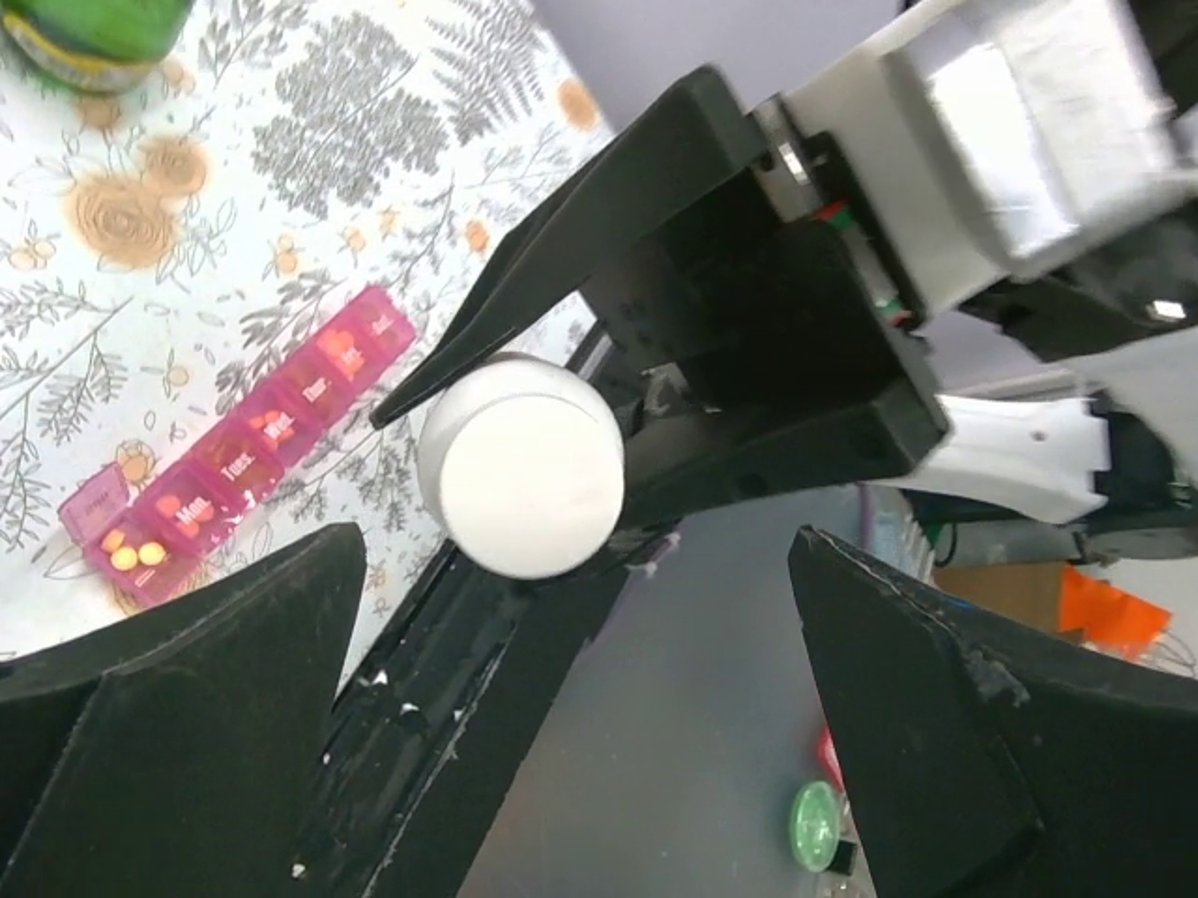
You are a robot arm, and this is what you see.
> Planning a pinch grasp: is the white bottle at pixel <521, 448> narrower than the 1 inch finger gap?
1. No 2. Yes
1
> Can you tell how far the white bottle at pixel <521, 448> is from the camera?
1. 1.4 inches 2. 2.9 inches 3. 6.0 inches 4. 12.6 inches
3
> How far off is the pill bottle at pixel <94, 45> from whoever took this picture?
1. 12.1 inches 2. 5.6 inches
1
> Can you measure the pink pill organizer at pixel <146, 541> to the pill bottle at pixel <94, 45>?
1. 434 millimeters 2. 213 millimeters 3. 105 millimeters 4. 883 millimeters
2
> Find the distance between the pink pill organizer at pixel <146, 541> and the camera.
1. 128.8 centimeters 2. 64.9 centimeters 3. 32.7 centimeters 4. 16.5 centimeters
3
